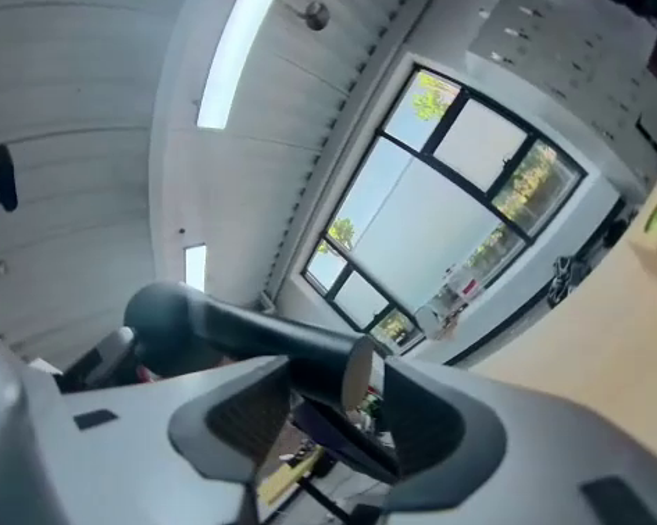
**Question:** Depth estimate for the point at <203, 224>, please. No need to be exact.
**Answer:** 194 cm

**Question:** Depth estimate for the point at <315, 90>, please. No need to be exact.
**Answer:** 167 cm

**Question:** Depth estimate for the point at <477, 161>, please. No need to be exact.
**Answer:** 172 cm

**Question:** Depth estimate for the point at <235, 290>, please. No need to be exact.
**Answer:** 325 cm

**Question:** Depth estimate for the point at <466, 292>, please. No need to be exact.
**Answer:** 196 cm

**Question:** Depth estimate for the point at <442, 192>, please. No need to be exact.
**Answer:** 203 cm

